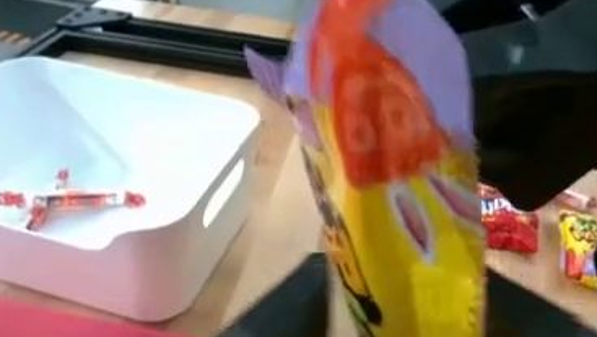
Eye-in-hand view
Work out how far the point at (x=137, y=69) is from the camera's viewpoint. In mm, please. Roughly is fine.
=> around 573 mm
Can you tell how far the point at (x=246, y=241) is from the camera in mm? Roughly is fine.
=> around 373 mm
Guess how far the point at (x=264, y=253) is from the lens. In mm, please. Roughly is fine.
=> around 364 mm
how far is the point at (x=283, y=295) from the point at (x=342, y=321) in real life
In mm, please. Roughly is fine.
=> around 249 mm
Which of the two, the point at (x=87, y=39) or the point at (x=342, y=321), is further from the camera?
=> the point at (x=87, y=39)
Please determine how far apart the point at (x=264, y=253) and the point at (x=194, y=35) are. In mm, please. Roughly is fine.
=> around 345 mm
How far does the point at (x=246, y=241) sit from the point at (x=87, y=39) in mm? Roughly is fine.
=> around 347 mm
